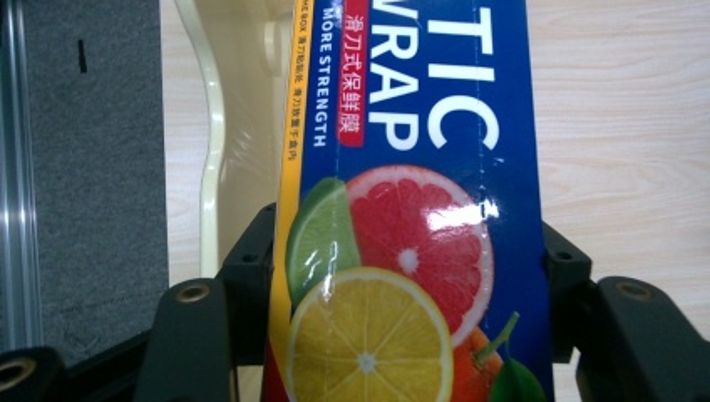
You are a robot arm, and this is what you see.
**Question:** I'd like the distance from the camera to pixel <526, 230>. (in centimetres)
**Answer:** about 7.7 cm

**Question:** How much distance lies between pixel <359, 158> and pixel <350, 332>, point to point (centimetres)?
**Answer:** about 3.6 cm

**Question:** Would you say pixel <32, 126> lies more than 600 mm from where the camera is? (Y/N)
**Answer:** Y

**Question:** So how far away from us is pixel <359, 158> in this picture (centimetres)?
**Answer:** about 7.8 cm

